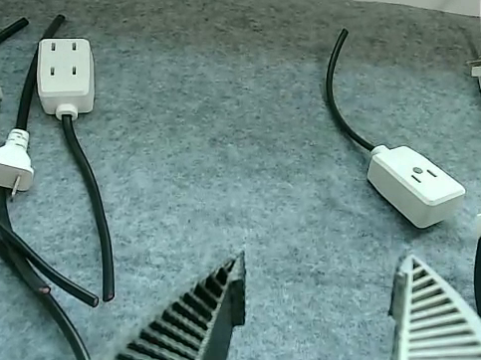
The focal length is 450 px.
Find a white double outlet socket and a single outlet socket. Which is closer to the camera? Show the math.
White double outlet socket: pixel (63, 76), depth ≈ 26.4 cm
Single outlet socket: pixel (415, 186), depth ≈ 24.0 cm
Depths: 24.0 < 26.4
Closer: single outlet socket
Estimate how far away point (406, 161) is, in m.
0.255
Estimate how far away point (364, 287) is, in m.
0.222
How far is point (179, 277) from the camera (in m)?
0.211
